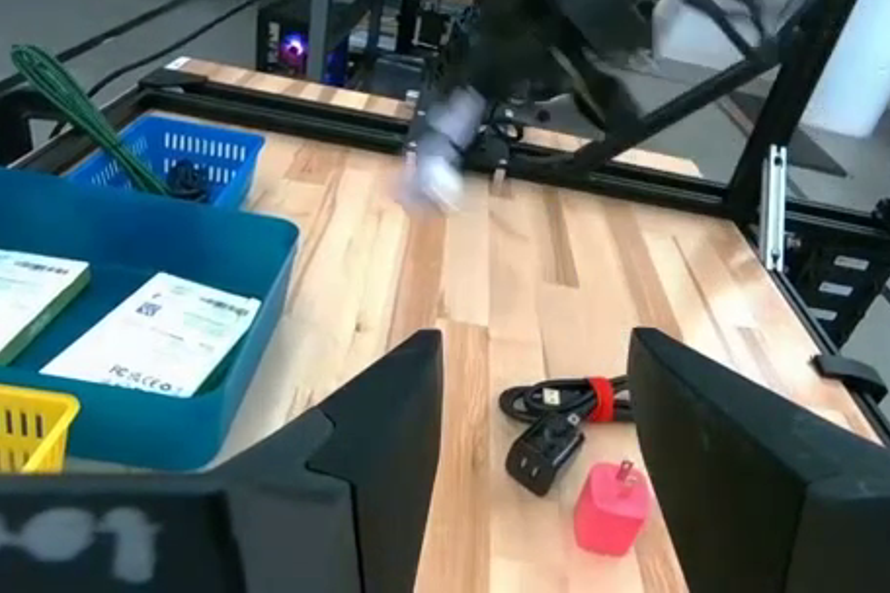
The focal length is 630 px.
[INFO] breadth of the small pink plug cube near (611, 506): 0.037 metres
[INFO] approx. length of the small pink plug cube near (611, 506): 0.058 metres
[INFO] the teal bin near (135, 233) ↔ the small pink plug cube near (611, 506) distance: 0.384 metres
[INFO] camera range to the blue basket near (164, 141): 0.602 metres
